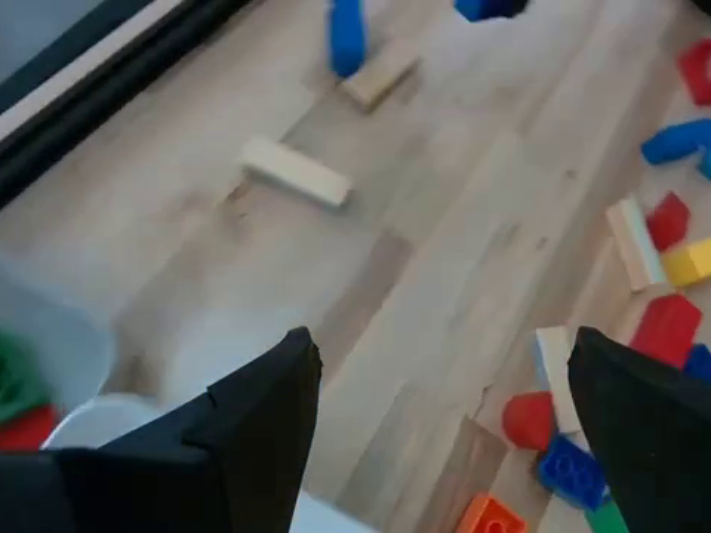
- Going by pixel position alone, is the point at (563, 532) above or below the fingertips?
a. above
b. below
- b
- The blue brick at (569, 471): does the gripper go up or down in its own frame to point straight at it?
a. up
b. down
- b
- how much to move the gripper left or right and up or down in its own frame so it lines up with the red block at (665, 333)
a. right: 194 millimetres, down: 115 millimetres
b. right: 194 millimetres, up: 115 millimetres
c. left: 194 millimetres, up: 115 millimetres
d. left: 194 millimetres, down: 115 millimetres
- a
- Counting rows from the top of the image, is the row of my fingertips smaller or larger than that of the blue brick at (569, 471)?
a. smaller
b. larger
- a
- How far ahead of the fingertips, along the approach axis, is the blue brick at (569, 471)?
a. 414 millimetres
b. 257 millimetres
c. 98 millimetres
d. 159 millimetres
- d
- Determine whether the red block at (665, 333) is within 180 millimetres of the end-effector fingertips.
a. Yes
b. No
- b
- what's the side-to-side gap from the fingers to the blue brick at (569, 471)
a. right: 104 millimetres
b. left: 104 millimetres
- a
